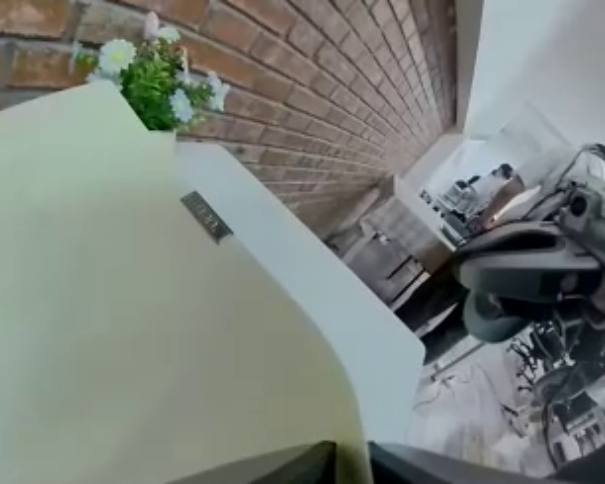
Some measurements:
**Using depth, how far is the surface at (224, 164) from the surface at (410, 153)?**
~1.96 m

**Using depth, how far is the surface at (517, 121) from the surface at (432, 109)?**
~1.62 m

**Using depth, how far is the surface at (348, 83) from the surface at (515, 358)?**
~3.67 m

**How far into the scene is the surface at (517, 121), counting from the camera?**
~2.52 m

